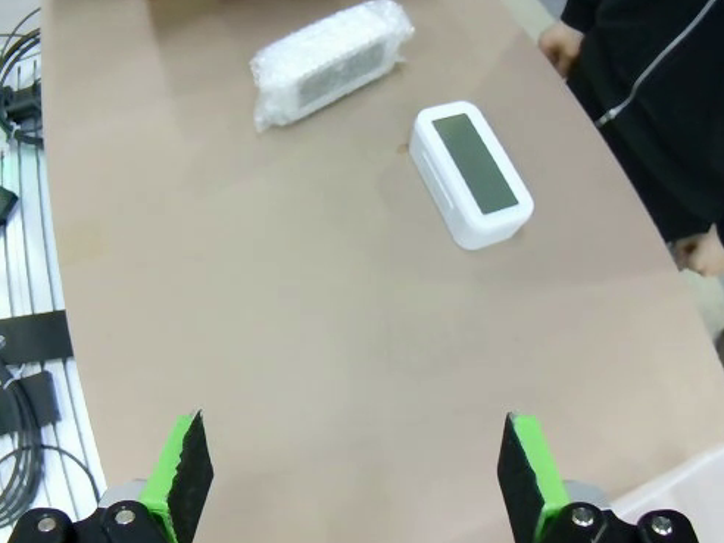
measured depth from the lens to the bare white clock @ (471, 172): 47.5 centimeters
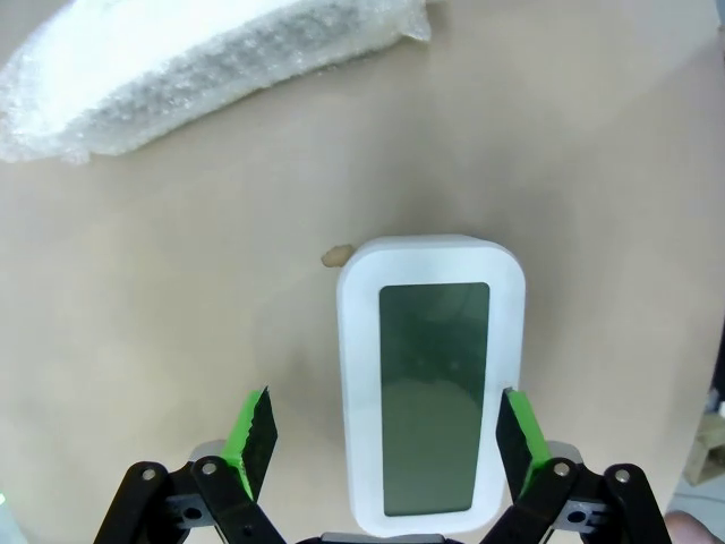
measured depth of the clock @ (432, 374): 15.0 centimeters
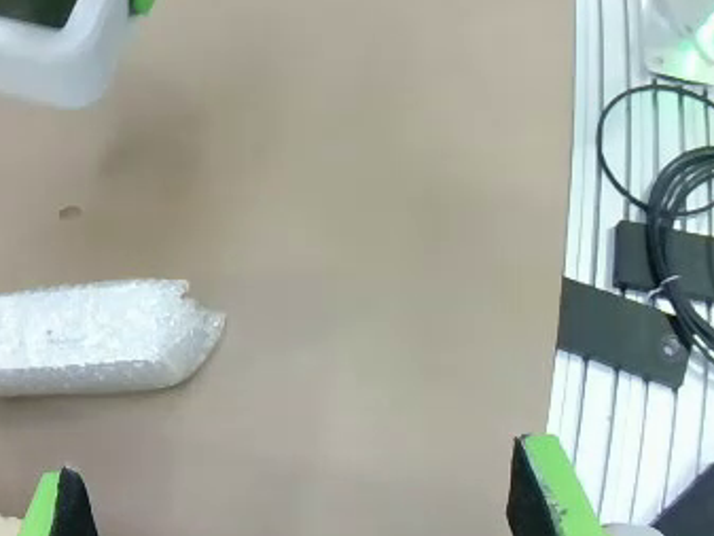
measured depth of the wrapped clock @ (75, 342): 42.6 centimeters
